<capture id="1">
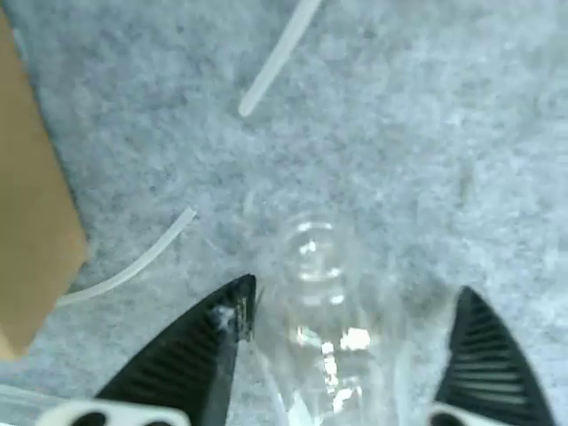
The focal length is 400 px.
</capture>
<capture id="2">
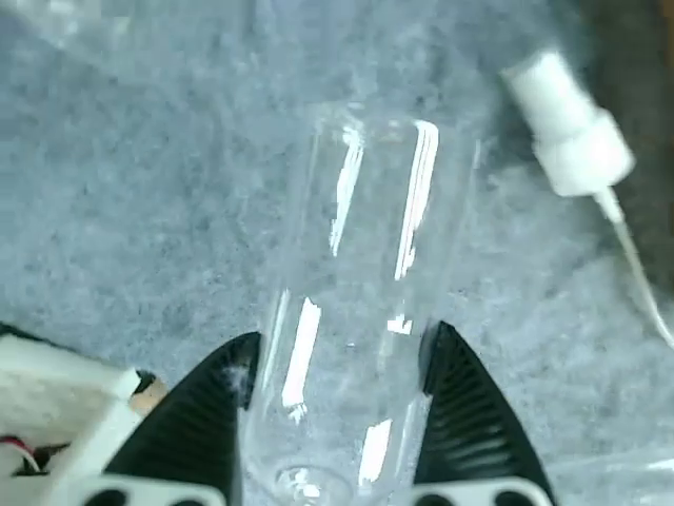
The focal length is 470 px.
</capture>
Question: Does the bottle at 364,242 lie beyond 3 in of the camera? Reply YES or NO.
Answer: YES

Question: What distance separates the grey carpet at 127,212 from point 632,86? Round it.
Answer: 7 in

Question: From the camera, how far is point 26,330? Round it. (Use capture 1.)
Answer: 4 in

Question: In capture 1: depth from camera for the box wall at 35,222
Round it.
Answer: 4 in

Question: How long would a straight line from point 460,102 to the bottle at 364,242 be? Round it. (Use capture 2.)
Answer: 2 in

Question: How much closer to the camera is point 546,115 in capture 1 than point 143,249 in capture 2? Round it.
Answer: 3 in

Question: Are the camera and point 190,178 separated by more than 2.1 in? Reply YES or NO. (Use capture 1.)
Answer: YES

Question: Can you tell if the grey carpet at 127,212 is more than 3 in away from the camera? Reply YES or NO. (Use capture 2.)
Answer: YES

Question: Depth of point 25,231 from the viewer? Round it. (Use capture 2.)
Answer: 6 in

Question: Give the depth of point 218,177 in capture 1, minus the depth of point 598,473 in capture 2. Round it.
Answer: -4 in

